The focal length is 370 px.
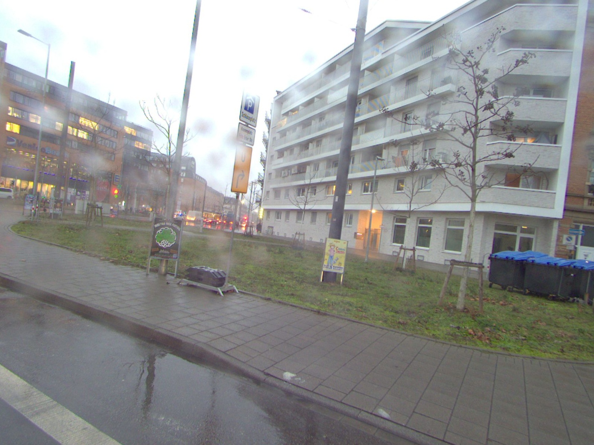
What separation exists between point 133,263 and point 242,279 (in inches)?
107

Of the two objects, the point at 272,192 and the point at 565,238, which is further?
the point at 272,192

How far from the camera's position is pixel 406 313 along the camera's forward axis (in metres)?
7.52

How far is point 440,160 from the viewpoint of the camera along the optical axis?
698 centimetres

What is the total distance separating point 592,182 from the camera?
24187 millimetres

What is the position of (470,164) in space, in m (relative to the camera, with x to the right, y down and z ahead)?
(3.61, -1.15, 7.91)

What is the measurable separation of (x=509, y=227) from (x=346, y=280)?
78.6ft

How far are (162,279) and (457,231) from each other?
25.3m

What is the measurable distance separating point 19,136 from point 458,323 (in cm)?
9550

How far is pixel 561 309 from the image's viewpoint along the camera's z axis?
1110cm

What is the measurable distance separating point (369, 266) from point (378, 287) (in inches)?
274

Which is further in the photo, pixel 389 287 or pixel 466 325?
pixel 389 287

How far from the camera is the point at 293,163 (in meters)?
49.5

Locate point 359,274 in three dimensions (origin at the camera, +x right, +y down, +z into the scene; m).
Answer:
(2.10, 1.68, 12.38)

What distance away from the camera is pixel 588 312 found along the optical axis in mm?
11464

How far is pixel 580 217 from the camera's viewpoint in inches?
936

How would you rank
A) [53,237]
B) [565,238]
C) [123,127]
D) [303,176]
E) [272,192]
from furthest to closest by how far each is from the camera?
[272,192] → [303,176] → [565,238] → [123,127] → [53,237]

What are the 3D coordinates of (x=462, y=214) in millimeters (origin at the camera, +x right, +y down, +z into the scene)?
(11634, -531, 26644)

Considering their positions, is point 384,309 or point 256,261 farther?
point 256,261

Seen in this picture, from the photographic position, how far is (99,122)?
1623 centimetres

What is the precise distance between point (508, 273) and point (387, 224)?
19116 mm

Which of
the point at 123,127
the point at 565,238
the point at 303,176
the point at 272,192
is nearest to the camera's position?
the point at 123,127

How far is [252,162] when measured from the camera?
7.07m
